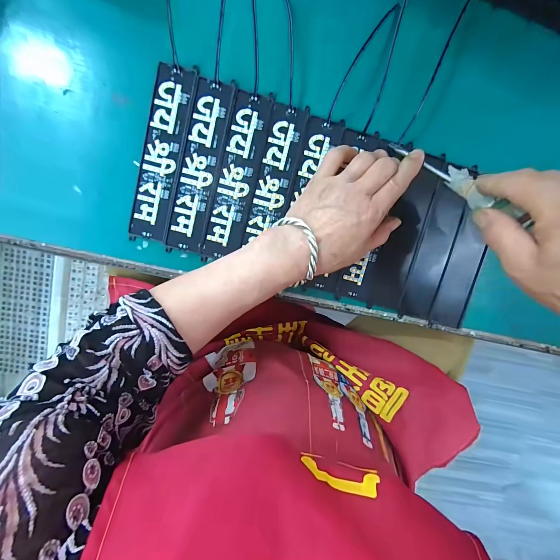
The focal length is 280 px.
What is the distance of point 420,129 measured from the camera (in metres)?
0.304

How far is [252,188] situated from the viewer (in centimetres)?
29.8

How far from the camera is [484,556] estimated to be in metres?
0.209

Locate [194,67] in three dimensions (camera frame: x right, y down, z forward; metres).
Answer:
(-0.085, -0.210, 0.281)

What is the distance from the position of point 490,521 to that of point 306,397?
1.530 m

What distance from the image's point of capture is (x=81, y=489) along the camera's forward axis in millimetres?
179

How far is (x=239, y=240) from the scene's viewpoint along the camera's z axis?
1.001 feet

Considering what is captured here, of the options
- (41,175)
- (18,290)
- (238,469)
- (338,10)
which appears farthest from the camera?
(18,290)

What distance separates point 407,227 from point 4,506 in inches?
14.91

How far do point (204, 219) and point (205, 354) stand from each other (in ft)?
0.568

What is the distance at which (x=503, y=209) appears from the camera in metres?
0.219

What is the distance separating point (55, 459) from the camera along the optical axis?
0.175 m

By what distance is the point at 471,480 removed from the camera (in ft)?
4.198

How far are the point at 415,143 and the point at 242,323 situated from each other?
320 millimetres

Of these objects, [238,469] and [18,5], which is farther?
[18,5]

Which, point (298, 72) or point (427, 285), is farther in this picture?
point (427, 285)

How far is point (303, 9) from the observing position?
11.00 inches

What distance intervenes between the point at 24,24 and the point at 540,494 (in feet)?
6.028

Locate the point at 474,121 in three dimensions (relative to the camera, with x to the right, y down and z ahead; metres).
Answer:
(0.215, -0.175, 0.314)

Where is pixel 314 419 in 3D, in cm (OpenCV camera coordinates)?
(3.5, 14.2, 29.0)

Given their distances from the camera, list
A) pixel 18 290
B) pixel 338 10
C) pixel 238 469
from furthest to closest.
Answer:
pixel 18 290, pixel 338 10, pixel 238 469

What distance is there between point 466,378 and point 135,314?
1.514m
